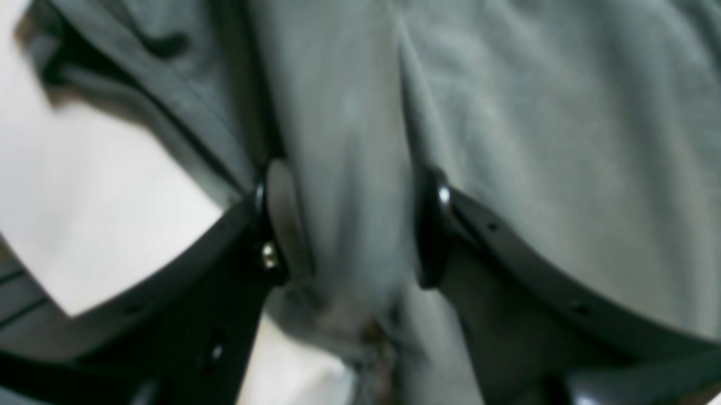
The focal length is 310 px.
distance from camera to the surface at column 20, row 178?
approx. 128 millimeters
What's the distance from my viewpoint to the surface at column 67, row 226?
approx. 133 millimeters
At what distance from the camera does the surface at column 8, row 68 appear?
approx. 122 millimeters
What's the depth of the surface at column 78, row 303 in this frame?
approx. 132 millimeters
Depth to the surface at column 23, row 156, please.
approx. 127 millimeters
How far would I have to move to get from the surface at column 78, row 303 to the surface at column 67, row 226 in a straight line?
approx. 34 millimeters
Could you check if the surface at column 22, row 95 is closer to the camera than 200 millimeters?
yes
The surface at column 23, row 156 and the surface at column 22, row 95: distance?
approx. 25 millimeters
